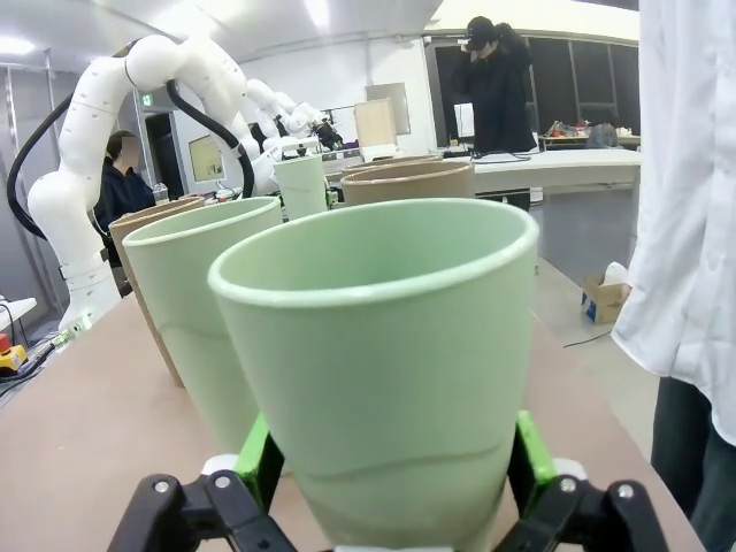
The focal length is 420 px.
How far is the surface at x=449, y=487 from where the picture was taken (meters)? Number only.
0.086

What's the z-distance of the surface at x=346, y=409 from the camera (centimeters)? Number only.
7.4

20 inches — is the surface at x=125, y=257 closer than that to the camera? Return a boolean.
true

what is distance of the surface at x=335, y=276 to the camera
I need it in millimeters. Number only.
132

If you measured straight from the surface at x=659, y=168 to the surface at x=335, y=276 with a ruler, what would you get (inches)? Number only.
19.5

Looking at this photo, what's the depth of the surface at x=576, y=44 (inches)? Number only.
194.5

